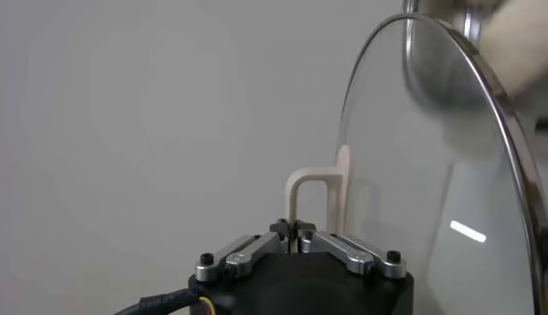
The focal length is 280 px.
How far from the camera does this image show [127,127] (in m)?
0.604

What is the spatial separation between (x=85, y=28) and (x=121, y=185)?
33.3 centimetres

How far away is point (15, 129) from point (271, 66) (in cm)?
59.3

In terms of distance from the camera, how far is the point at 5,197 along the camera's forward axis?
671 mm

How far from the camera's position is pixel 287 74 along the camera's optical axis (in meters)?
0.547

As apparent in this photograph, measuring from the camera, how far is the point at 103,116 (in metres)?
0.602

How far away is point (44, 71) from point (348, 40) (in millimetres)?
628

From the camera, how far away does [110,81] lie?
58.2 cm

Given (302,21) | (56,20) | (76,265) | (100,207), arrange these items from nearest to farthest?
(302,21) < (56,20) < (100,207) < (76,265)

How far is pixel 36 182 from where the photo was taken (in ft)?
2.149

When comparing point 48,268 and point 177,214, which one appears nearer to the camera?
point 177,214

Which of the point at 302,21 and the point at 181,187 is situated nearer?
the point at 302,21

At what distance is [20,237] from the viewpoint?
70.1 cm

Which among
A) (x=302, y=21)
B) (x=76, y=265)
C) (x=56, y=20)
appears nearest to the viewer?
(x=302, y=21)

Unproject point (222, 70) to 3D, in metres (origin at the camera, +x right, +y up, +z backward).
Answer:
(-0.108, 0.177, -0.557)

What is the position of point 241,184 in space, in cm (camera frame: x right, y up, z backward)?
(-7.8, -5.3, -61.4)

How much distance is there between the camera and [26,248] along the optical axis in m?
0.708

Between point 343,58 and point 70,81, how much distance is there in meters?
0.566

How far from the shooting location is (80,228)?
2.219 ft

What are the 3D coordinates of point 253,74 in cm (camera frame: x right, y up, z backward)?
(-4.5, 16.9, -55.2)

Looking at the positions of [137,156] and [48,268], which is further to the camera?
[48,268]

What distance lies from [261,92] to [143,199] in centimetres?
36.6

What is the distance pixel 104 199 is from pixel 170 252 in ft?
0.651
